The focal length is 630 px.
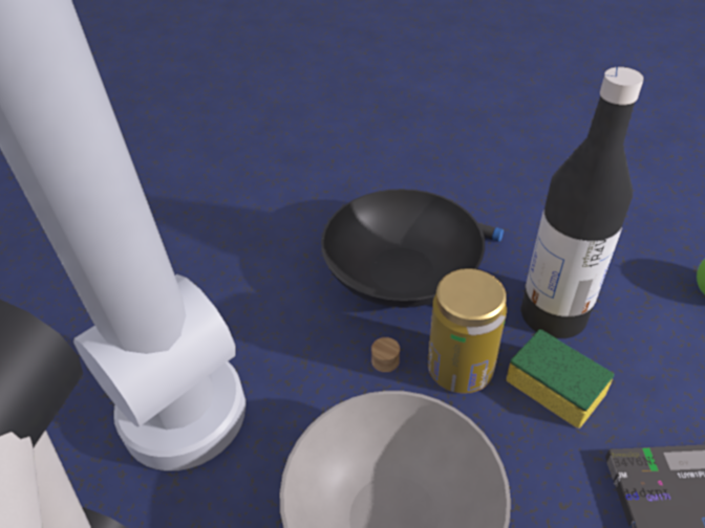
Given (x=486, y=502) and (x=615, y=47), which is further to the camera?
(x=615, y=47)

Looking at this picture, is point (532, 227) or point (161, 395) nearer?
point (161, 395)

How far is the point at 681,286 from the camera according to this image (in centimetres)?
74.8

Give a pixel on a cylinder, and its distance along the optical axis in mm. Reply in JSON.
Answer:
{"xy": [385, 354], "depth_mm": 666}

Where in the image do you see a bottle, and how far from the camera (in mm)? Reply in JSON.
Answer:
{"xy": [582, 217], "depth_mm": 576}

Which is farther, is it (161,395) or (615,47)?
(615,47)

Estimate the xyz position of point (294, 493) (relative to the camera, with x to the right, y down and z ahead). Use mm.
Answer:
(-50, 197, 536)

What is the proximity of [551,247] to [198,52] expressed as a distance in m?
0.870

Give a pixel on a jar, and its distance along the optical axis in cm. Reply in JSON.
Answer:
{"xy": [466, 330], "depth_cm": 57.9}

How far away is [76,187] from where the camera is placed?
40.6 centimetres

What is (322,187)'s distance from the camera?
35.79 inches

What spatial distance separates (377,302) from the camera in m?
0.693

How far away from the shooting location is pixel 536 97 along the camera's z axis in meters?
1.062

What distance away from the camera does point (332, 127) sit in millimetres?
1019

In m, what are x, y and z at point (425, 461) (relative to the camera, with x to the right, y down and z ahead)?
(0.069, 0.186, 0.589)

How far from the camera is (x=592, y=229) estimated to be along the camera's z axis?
0.583 m

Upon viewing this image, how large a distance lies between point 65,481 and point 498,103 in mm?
923

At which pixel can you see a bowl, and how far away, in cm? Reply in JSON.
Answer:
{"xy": [400, 245], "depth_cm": 80.9}

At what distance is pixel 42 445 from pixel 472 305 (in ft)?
1.292

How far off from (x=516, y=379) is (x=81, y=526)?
1.449 ft

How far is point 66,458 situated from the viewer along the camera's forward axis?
619mm
